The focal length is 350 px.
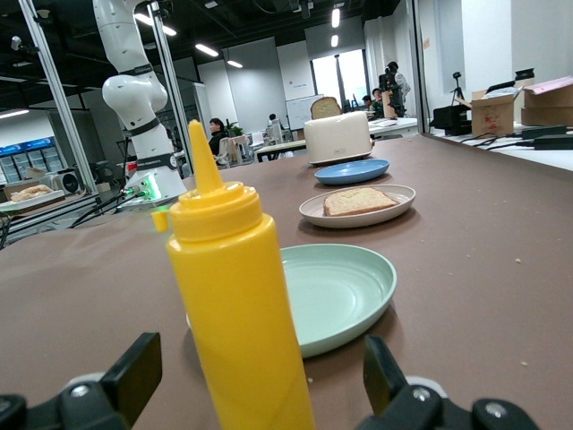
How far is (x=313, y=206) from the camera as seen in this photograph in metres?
0.641

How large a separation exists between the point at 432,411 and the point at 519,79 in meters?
1.704

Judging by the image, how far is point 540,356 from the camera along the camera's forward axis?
0.729ft

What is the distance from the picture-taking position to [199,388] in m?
0.254

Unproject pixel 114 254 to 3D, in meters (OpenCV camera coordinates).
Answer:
(-0.324, 0.071, 0.638)

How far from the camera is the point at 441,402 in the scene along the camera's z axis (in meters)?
0.100

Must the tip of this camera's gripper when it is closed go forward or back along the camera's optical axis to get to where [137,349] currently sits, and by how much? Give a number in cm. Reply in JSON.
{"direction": "back", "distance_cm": 3.2}

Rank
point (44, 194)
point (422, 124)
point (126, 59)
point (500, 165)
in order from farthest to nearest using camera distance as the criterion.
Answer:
point (44, 194), point (422, 124), point (126, 59), point (500, 165)

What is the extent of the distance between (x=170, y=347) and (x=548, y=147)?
0.962 metres

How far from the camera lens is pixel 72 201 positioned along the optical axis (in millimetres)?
1819

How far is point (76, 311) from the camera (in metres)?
0.427

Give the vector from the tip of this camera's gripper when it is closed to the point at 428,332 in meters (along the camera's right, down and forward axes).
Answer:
(0.118, 0.030, 0.102)

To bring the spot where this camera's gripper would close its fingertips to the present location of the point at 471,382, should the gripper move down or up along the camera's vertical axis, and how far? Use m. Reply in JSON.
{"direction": "down", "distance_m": 0.043}

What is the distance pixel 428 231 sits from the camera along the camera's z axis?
466 mm

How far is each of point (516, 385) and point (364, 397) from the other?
9.0 centimetres

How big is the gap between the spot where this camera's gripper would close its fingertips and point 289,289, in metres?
0.203

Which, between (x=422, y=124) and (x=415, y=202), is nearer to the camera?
(x=415, y=202)

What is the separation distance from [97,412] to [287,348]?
0.079 m

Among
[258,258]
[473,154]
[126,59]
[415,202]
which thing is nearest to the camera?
[258,258]

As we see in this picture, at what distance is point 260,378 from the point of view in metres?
0.148

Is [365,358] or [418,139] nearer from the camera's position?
[365,358]

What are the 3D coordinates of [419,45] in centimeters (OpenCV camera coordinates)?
(57.3, -75.2, 150.8)

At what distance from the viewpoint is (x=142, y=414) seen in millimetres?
239

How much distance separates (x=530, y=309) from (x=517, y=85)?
148.7 cm

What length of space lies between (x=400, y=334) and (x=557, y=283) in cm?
15.1

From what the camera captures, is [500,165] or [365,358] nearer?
[365,358]

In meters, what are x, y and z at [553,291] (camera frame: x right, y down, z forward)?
(0.221, 0.063, 0.287)
